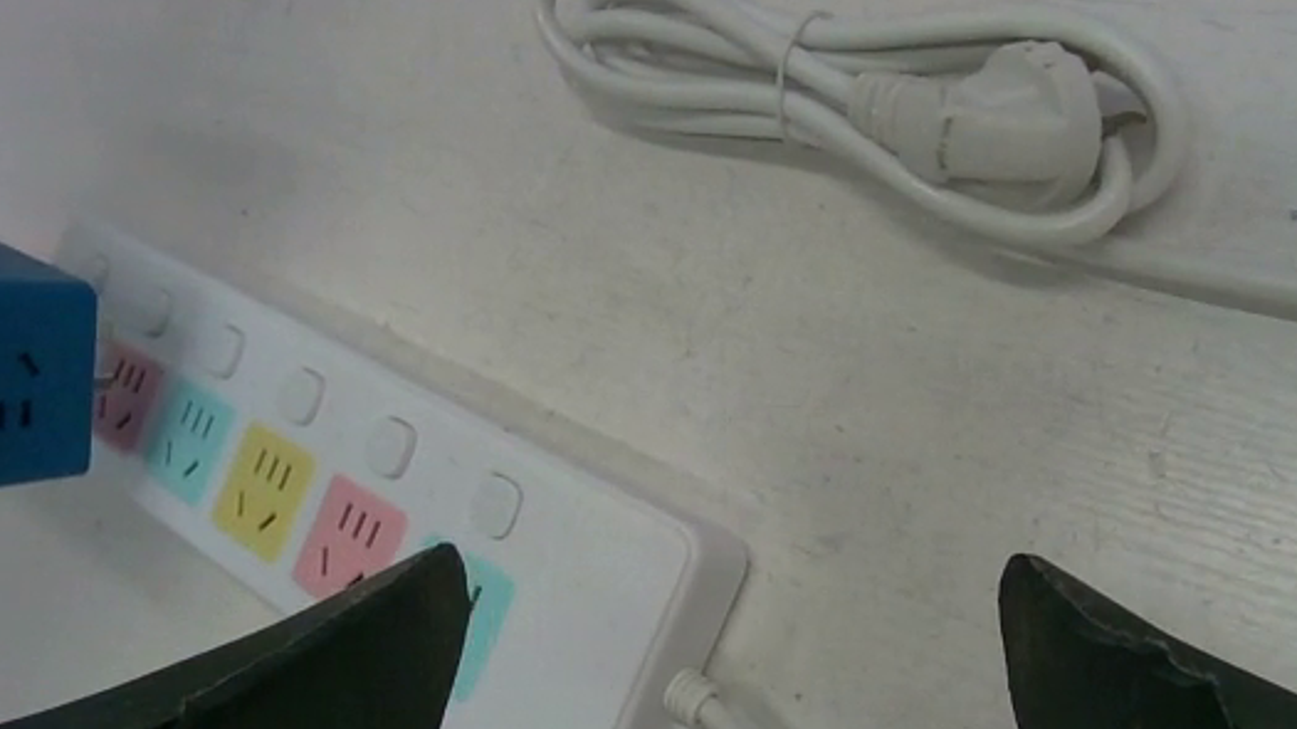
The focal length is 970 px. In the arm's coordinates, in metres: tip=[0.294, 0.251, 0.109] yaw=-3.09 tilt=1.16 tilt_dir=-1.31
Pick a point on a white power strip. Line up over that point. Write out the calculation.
White power strip: at (307, 465)
Going straight down, the gripper lands at: (911, 615)
Offset right in the image ~ -0.171 m
Offset up in the image ~ 0.044 m
Image right, in the arm's axes = (cos(yaw), sin(yaw)) = (cos(-3.09), sin(-3.09)) = (-0.999, -0.052)
Image up, in the arm's axes = (-sin(yaw), cos(yaw)) = (0.052, -0.999)
Move = offset right * image right + offset up * image up = -0.171 * (-0.999, -0.052) + 0.044 * (0.052, -0.999) = (0.173, -0.035) m
New position = tip + move = (0.294, 0.251) + (0.173, -0.035) = (0.467, 0.216) m
Distance to move = sqrt(0.173**2 + (-0.035)**2) = 0.177 m
Lined up to begin with (within 0.02 m)? 0.177 >= 0.02, so no
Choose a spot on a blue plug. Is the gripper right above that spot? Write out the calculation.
Blue plug: at (38, 310)
Going straight down, the gripper lands at: (911, 615)
Offset right in the image ~ -0.217 m
Offset up in the image ~ 0.080 m
Image right, in the arm's axes = (cos(yaw), sin(yaw)) = (cos(-3.09), sin(-3.09)) = (-0.999, -0.052)
Image up, in the arm's axes = (-sin(yaw), cos(yaw)) = (0.052, -0.999)
Move = offset right * image right + offset up * image up = -0.217 * (-0.999, -0.052) + 0.080 * (0.052, -0.999) = (0.221, -0.069) m
New position = tip + move = (0.294, 0.251) + (0.221, -0.069) = (0.515, 0.182) m
Distance to move = sqrt(0.221**2 + (-0.069)**2) = 0.232 m
Lined up (within 0.02 m)? 0.232 >= 0.02, so no
